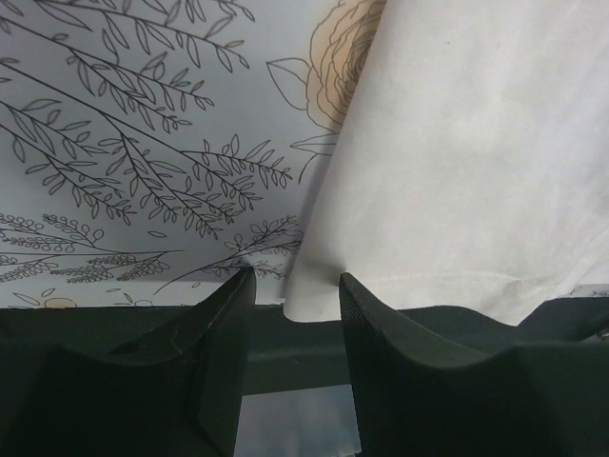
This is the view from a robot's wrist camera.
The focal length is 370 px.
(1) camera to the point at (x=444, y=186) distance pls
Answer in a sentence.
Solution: From the lens, the point at (x=444, y=186) is about 13.2 cm away.
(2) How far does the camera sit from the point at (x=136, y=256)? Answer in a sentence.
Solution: The camera is separated from the point at (x=136, y=256) by 12.7 cm.
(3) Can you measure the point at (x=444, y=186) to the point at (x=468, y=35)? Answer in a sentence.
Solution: A straight line from the point at (x=444, y=186) to the point at (x=468, y=35) would be 5.4 cm long.
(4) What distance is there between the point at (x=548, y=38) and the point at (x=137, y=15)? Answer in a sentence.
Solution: The point at (x=548, y=38) and the point at (x=137, y=15) sit about 9.9 cm from each other.
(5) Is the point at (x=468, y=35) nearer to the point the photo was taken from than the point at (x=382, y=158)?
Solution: Yep
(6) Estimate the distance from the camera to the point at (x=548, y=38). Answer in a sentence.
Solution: From the lens, the point at (x=548, y=38) is about 9.5 cm away.
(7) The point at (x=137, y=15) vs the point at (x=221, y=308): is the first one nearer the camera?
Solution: Yep
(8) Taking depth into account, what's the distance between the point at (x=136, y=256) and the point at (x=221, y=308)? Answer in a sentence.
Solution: The segment joining the point at (x=136, y=256) and the point at (x=221, y=308) has a length of 4.6 cm.
